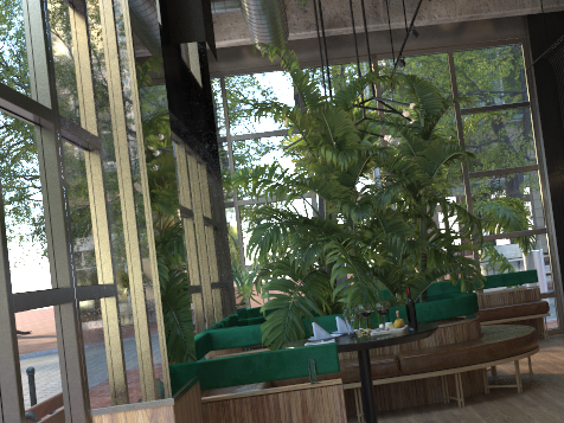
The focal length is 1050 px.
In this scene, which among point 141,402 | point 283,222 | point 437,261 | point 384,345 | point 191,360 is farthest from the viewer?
point 437,261

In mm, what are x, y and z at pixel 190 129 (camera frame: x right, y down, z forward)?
(-764, -692, 9019)

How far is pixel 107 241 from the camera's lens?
16.3ft

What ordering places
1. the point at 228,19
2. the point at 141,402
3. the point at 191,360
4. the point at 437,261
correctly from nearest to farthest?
1. the point at 141,402
2. the point at 191,360
3. the point at 437,261
4. the point at 228,19

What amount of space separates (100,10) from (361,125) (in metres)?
8.40

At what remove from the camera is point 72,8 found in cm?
504

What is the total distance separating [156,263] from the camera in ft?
16.3

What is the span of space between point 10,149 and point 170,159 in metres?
1.52

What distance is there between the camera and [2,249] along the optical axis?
13.0 feet

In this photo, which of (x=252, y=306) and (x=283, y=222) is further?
(x=252, y=306)

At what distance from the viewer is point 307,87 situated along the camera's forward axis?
32.1 feet

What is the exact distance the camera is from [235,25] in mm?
12454

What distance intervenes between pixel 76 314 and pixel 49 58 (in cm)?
119

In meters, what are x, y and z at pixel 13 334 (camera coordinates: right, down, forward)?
(-0.96, 0.44, 3.96)

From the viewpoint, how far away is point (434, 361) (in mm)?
8273

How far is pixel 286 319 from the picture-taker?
927 centimetres

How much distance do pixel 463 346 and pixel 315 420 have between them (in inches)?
111

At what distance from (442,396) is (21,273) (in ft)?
16.7

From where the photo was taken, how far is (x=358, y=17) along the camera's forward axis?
1240cm

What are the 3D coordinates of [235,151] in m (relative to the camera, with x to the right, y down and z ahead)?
(-0.57, -0.76, 13.27)

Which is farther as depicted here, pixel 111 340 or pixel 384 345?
pixel 384 345

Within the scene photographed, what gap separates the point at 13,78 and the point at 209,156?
4.44m

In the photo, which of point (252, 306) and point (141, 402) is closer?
point (141, 402)
